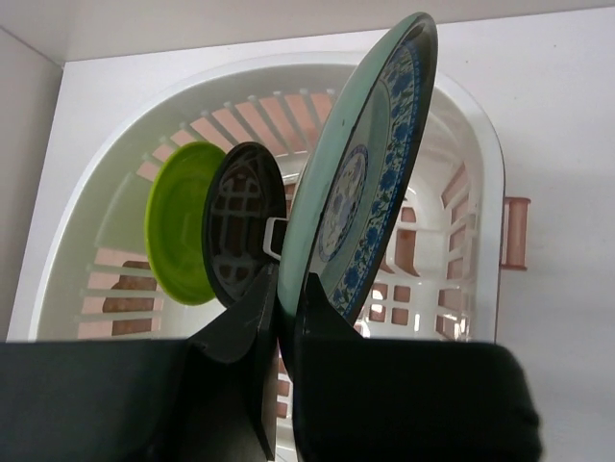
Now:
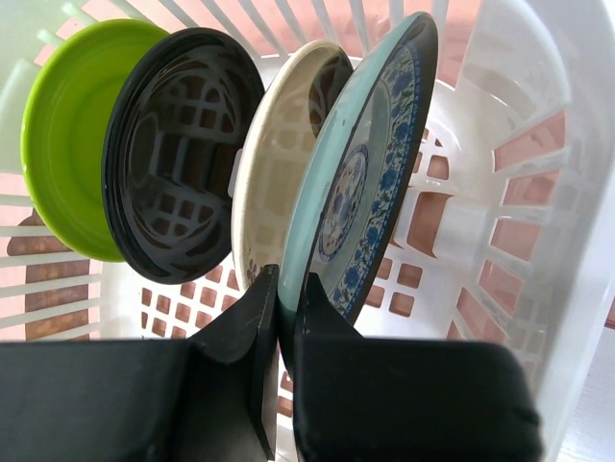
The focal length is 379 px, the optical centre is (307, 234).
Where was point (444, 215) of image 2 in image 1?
[416, 244]
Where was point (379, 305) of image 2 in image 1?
[383, 320]
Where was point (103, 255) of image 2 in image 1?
[185, 299]
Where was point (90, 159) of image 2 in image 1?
[172, 232]
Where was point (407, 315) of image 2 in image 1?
[405, 324]
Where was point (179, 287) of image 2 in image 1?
hidden
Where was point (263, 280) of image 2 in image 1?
on the gripper
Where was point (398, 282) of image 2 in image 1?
[394, 300]
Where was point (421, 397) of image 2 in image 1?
on the gripper
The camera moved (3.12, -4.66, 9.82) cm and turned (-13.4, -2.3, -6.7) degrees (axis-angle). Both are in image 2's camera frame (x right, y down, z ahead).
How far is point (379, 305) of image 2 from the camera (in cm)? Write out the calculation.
Match in image 1: (383, 320)
Lens distortion: small
With the camera's turn undone = (383, 320) rotated by (13.4, 2.3, 6.7) degrees = (391, 239)
Parallax in y = 239 - 305 = -66 px
Pixels from centre = 239 - 234 = 5 px
Depth = (focal length * move down - pixels from centre * move ahead) / parallax = (379 * (-4.66) - 5 * 9.82) / (-66) = (-1766.14 - 49.1) / (-66) = -1815.24 / (-66) = 27.5 cm
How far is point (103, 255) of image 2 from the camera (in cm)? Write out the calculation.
Match in image 1: (185, 299)
Lens distortion: small
With the camera's turn undone = (185, 299) rotated by (13.4, 2.3, 6.7) degrees = (201, 196)
Parallax in x = 201 - 103 = 98 px
Pixels from centre = 201 - 307 = -106 px
Depth = (focal length * move right - pixels from centre * move ahead) / parallax = (379 * 3.12 - (-106) * 9.82) / 98 = (1182.48 - (-1040.92)) / 98 = 2223.4 / 98 = 22.7 cm
